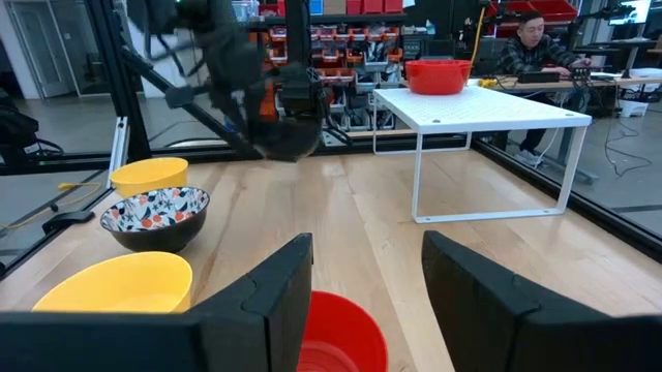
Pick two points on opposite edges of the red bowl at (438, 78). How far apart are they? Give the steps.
True span: about 11.0 cm
Edges: (408, 77), (468, 77)
Apparent span = 468 - 408 = 60 px
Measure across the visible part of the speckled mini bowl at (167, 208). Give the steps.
True span: about 11.3 cm
Edges: (100, 220), (204, 220)
Apparent span = 204 - 100 = 104 px
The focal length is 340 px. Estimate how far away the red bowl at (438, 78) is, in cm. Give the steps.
Distance = focal length * true span / apparent span = 340 * 11.0 / 60 = 62.3 cm
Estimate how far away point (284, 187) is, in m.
0.589
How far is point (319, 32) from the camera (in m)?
2.130
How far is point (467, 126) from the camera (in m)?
0.412
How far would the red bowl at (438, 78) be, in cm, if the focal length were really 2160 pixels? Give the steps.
Distance = focal length * true span / apparent span = 2160 * 11.0 / 60 = 396.0 cm
